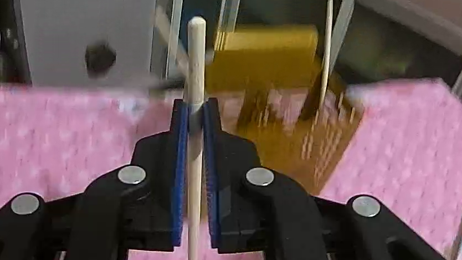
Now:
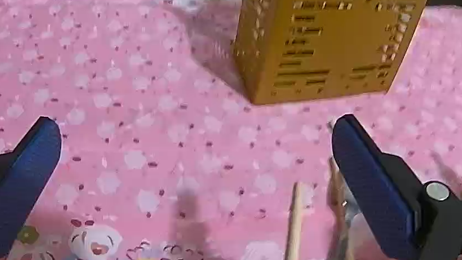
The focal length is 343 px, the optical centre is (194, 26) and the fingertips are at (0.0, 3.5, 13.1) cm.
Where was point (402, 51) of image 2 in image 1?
[335, 159]
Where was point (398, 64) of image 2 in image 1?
[330, 172]
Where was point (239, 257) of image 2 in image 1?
out of view
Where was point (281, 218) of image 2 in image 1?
out of view
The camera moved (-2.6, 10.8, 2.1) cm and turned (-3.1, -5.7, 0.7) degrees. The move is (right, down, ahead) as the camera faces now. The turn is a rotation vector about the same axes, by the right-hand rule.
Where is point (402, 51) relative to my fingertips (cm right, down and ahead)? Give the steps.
Match in image 1: (335, 159)
Lens distortion: too large to triangulate
Depth by eye ≈ 28.0 cm
Right of the camera ≈ 19.6 cm
Down from the camera ≈ 2.4 cm
Offset = (right, down, depth) − fingertips = (19.6, 2.4, 28.0) − (0.0, 3.5, 13.1) = (19.6, -1.1, 14.9) cm
If I closed now, would that point be between the fingertips? no
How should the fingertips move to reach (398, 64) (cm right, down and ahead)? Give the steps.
Match in image 1: (330, 172)
Lens distortion: too large to triangulate
Depth by eye ≈ 28.8 cm
Right of the camera ≈ 19.7 cm
Down from the camera ≈ 3.7 cm
Offset = (right, down, depth) − fingertips = (19.7, 3.7, 28.8) − (0.0, 3.5, 13.1) = (19.7, 0.2, 15.7) cm
If I closed now, would that point be between the fingertips? no
